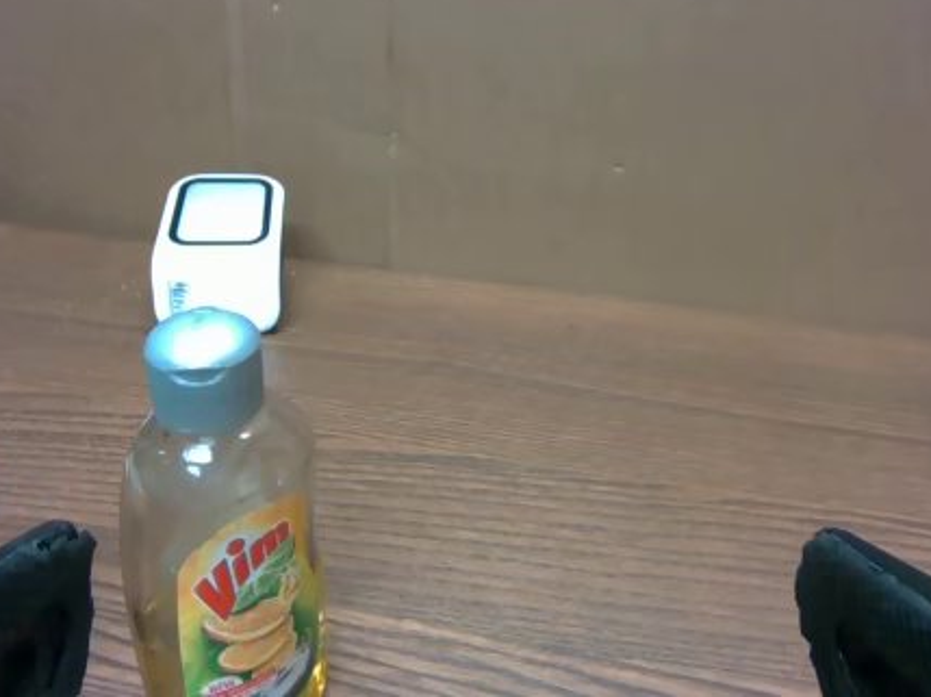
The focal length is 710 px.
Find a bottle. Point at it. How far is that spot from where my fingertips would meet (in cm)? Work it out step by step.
Where the fingertips would meet: at (461, 562), depth ≈ 9.5 cm
Bottle: at (220, 559), depth ≈ 20.4 cm
Forward = object depth - fingertip depth = 20.4 - 9.5 = 10.9 cm
Right of the fingertips ≈ -7.1 cm
Down from the fingertips ≈ 4.0 cm
Total distance = √(forward² + right² + down²) = √(10.9² + (-7.1)² + 4.0²) = 13.6 cm
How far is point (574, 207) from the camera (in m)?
0.600
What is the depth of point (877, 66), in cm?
51.5
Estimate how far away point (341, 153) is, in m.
0.620
